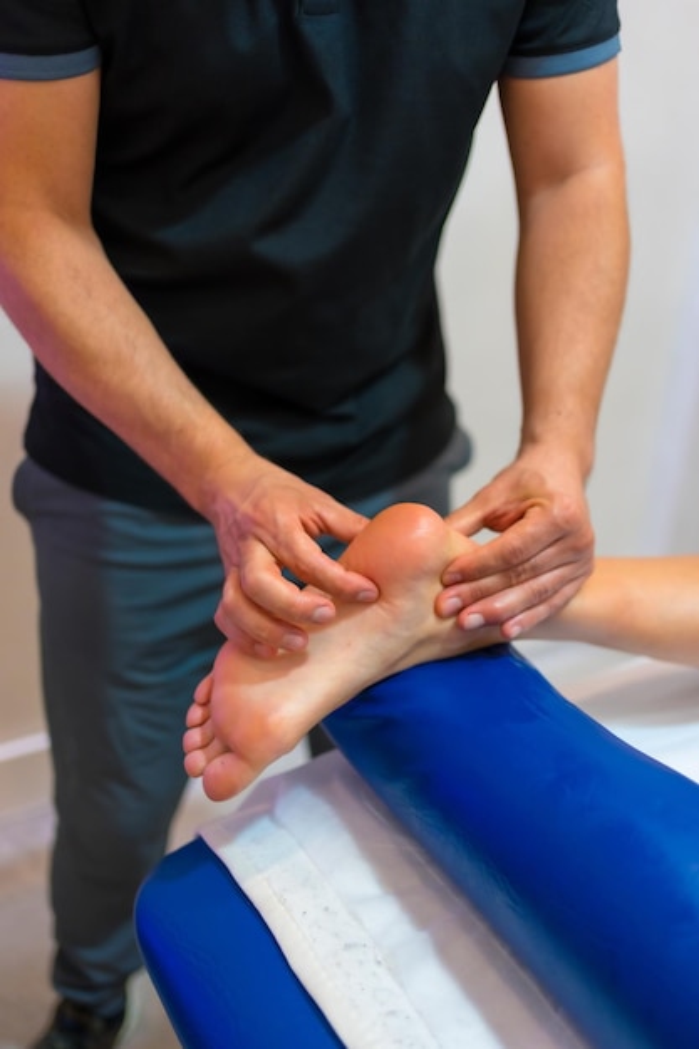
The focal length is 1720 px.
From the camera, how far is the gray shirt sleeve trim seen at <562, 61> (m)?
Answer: 1.65 m.
